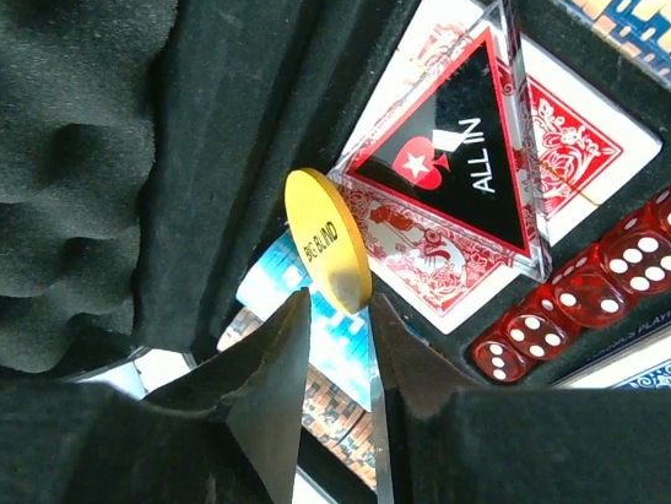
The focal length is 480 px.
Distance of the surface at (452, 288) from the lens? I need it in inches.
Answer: Depth: 6.1 in.
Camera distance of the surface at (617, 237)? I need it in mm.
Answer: That's 118 mm.
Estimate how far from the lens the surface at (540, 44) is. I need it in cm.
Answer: Maybe 10.5 cm.
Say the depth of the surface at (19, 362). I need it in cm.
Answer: Close to 20.2 cm.
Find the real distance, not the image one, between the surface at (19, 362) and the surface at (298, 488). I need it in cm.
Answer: Roughly 13.5 cm in a straight line.
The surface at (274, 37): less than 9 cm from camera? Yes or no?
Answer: No
